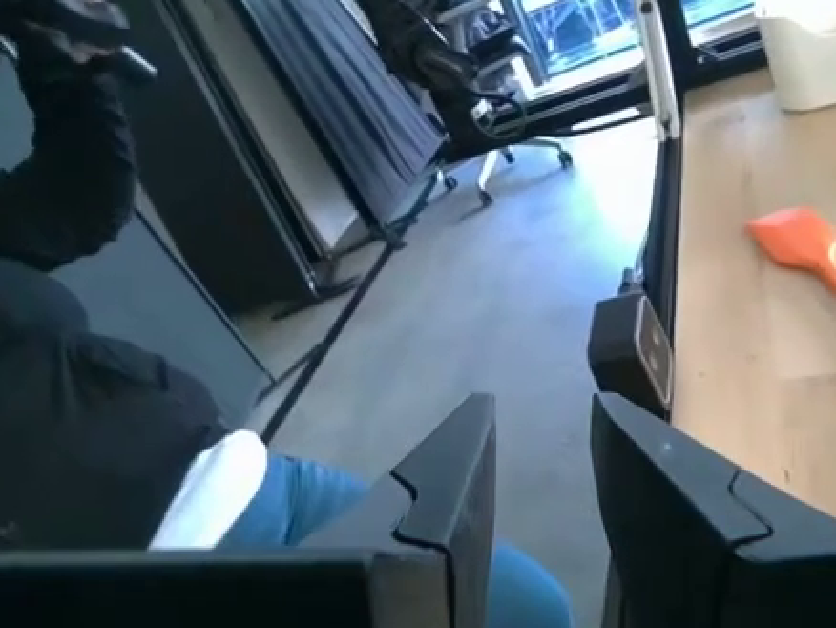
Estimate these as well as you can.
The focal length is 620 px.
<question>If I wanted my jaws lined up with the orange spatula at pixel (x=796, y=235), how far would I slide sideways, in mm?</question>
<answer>171 to the right</answer>
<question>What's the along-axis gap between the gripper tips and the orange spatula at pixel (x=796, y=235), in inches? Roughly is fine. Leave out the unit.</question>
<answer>10</answer>
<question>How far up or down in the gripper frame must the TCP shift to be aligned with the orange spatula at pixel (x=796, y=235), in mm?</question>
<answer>32 down</answer>
